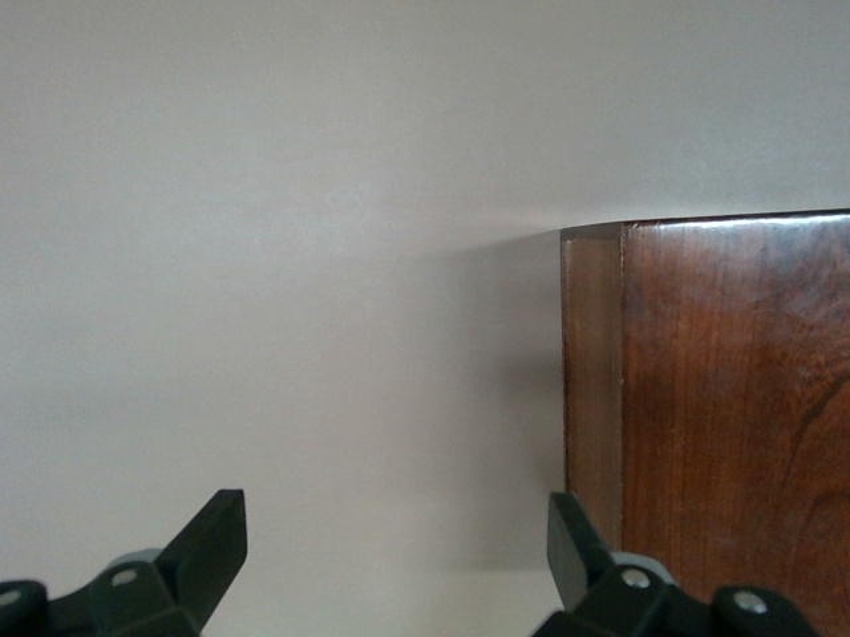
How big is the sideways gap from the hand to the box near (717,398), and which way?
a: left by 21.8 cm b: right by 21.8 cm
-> b
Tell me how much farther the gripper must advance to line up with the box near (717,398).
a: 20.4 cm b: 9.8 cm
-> a
